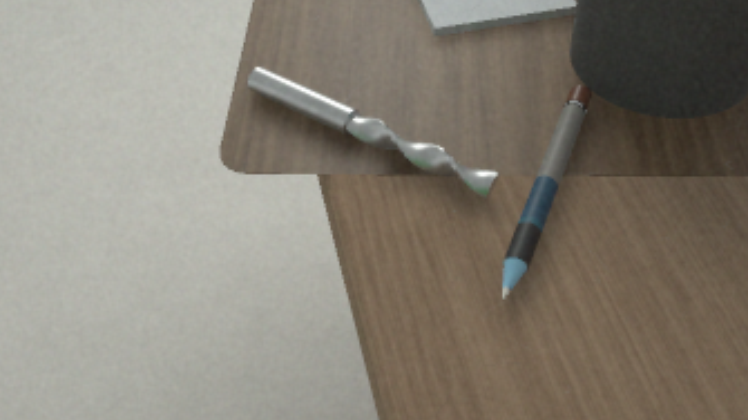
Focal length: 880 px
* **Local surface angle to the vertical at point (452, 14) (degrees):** 88 deg
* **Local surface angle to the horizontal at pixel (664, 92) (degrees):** 89 deg
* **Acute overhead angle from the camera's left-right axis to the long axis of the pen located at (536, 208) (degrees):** 68 deg
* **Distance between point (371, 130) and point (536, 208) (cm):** 7.6 centimeters
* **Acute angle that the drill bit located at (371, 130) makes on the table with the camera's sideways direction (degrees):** 35 deg
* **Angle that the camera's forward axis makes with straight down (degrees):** 44 deg
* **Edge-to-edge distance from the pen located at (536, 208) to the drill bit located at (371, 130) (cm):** 1.3 centimeters
